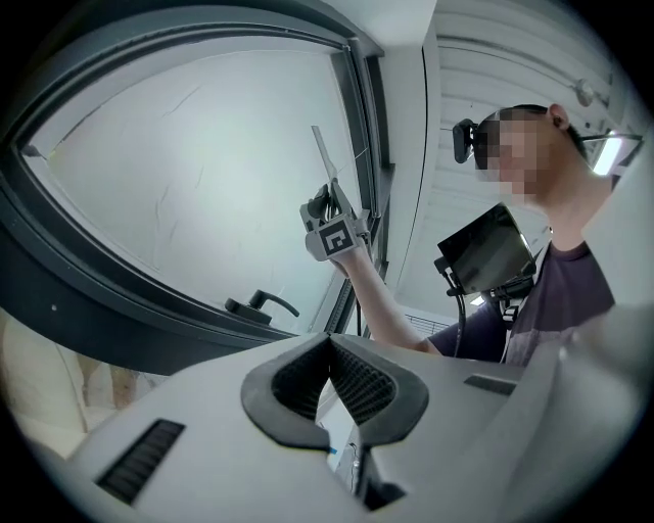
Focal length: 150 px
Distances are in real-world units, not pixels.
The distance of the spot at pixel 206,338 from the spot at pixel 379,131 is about 1.53 m.
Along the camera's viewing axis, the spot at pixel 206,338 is 0.16 m out.
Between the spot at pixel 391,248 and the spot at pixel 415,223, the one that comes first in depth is the spot at pixel 415,223.
